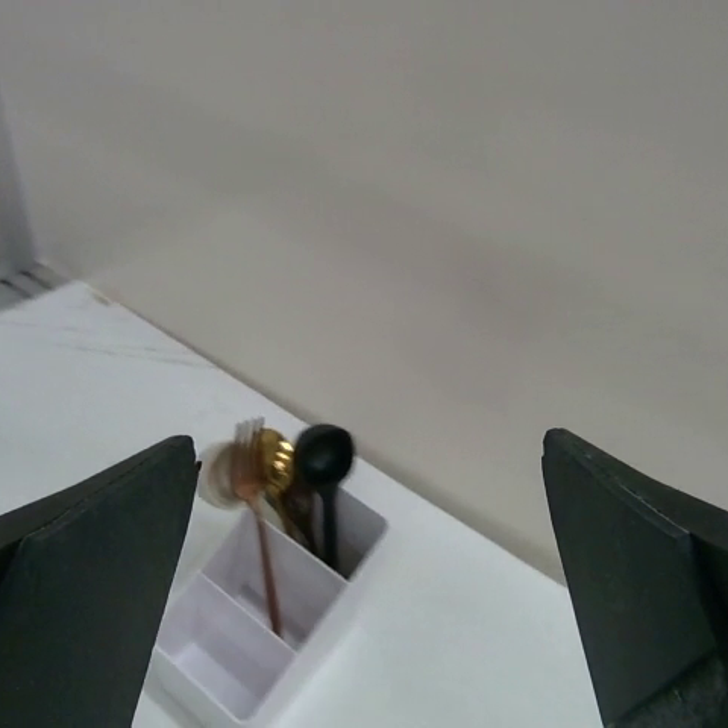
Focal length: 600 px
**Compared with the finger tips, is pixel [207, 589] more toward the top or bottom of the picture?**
Pixel [207, 589] is nearer the bottom of the picture than the finger tips.

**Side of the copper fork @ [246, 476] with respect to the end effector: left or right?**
Horizontally, the copper fork @ [246, 476] is offset from the gripper to the left.

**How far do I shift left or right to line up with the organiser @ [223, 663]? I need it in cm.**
The off-center distance of the organiser @ [223, 663] from the gripper centerline is 12.1 centimetres left.

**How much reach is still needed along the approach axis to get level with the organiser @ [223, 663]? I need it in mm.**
The forward offset of the organiser @ [223, 663] from the gripper's fingertips along the tool axis is 38 millimetres.

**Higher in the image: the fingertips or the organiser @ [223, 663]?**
The fingertips are higher in the image.

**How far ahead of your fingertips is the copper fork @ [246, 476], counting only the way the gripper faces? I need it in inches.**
Only counting the approach direction, the copper fork @ [246, 476] is forward of the fingertip plane by 5.2 inches.

